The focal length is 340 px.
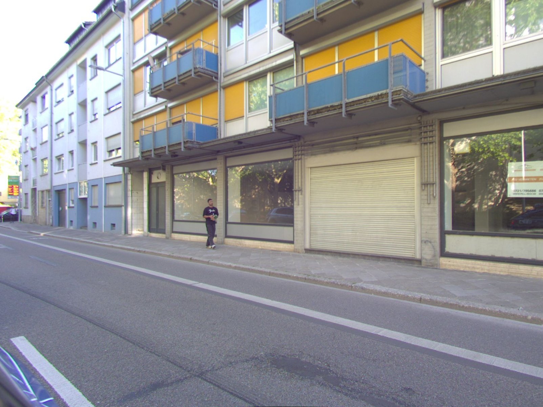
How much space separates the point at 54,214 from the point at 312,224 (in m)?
27.5

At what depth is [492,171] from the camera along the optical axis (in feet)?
38.0

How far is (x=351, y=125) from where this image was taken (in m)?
9.17

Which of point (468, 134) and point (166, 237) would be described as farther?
point (166, 237)

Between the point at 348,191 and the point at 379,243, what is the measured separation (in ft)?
5.43

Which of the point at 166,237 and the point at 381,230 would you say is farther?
the point at 166,237

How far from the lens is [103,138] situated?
850 inches

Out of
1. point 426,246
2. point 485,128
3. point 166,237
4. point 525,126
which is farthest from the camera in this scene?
point 166,237

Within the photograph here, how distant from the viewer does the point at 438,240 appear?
24.9ft

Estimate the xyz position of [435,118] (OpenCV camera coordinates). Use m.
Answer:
(3.78, -1.91, 7.64)

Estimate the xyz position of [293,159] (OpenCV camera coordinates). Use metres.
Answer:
(0.72, -1.36, 10.87)

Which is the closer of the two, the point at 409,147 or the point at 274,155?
the point at 409,147

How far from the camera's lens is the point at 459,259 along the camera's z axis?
7360 millimetres

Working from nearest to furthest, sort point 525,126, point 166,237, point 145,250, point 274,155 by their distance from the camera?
point 525,126 < point 274,155 < point 145,250 < point 166,237

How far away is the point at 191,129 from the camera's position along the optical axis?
492 inches

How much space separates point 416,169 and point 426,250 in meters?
1.91

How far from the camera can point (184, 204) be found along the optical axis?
1650 centimetres

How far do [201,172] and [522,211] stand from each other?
641 inches

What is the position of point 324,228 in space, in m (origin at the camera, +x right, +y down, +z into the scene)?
(1.57, 0.72, 9.91)

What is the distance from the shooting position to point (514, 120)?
21.8ft

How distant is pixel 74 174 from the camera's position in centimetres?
2550

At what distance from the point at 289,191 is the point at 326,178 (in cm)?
1216

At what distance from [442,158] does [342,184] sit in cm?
275
